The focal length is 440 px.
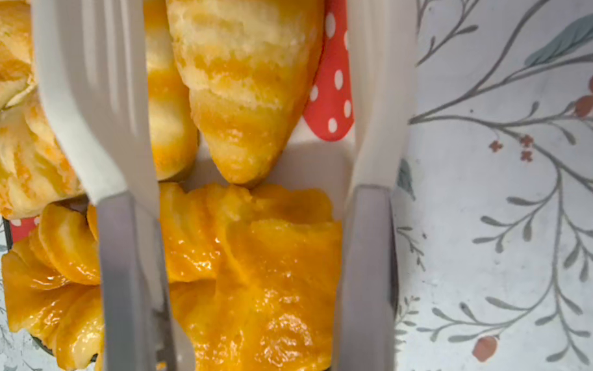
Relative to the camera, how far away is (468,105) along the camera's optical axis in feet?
0.587

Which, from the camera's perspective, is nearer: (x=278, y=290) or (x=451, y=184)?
(x=278, y=290)

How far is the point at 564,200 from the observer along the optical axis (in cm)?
16.7

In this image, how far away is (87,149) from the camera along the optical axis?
72 mm

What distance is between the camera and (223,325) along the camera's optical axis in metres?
0.178

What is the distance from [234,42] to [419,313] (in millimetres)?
129

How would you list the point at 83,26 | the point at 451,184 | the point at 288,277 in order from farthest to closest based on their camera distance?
the point at 451,184 > the point at 288,277 > the point at 83,26

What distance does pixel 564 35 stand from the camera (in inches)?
6.54

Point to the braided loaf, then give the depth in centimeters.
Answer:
[243,282], 17.6 centimeters

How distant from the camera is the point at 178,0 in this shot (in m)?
0.175

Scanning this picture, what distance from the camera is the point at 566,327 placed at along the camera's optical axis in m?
0.168

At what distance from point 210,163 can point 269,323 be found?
94mm

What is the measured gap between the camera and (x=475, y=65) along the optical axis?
17.8cm

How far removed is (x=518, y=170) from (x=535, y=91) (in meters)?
0.027

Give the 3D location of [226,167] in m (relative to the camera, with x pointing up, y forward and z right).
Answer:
(0.007, 0.194, -0.032)

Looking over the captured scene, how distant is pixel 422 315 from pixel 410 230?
35mm

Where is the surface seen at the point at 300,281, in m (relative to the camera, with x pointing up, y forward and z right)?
(-0.034, 0.160, 0.001)

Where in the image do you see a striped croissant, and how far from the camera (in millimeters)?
(243, 13), 165 millimeters

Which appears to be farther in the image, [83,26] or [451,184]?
[451,184]
